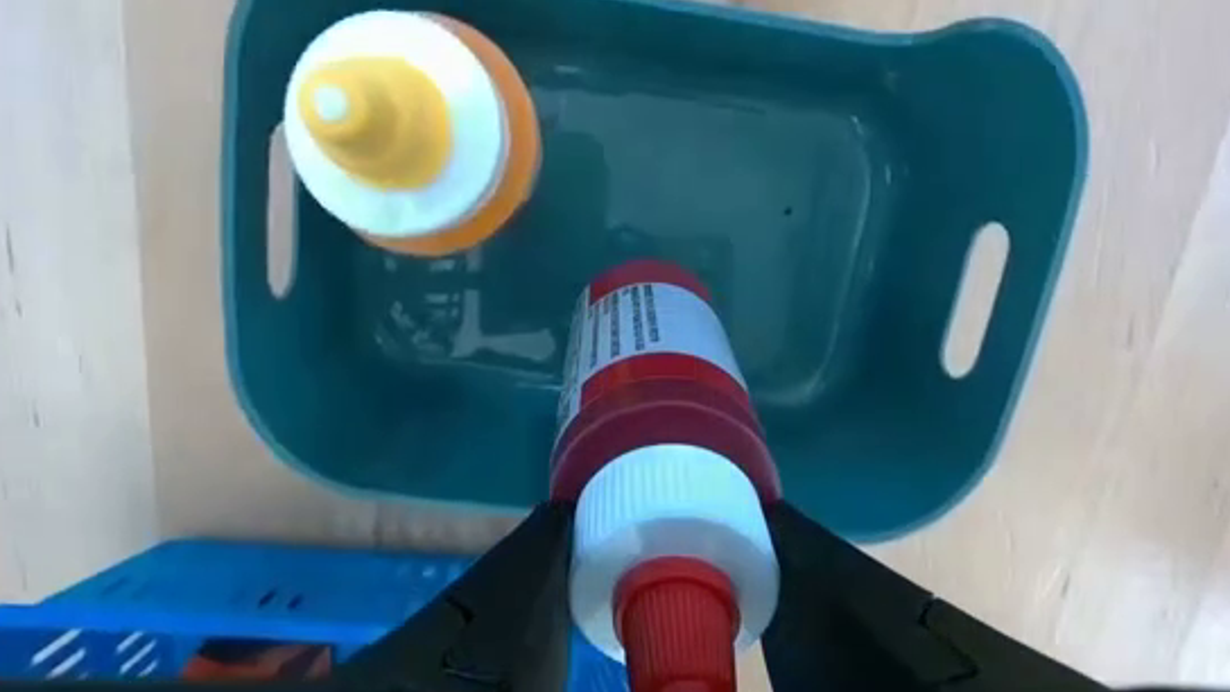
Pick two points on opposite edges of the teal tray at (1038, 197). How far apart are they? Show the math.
Physical span ≈ 15.6 cm
Edges: (221, 228), (1051, 289)
Span in pixels = √((1051 − 221)² + (289 − 228)²) = 832 px
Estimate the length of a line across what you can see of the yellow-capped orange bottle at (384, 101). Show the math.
Physical span ≈ 3.5 cm
Edges: (319, 36), (505, 221)
Span in pixels = √((505 − 319)² + (221 − 36)²) = 262 px
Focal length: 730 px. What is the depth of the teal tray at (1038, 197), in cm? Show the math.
Depth = focal length × physical span / span in pixels = 730 × 15.6 / 832 = 13.7 cm
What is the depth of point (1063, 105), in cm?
13.2
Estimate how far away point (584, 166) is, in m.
0.184
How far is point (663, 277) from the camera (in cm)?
15.1
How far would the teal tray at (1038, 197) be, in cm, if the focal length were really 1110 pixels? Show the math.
Depth = focal length × physical span / span in pixels = 1110 × 15.6 / 832 = 20.8 cm
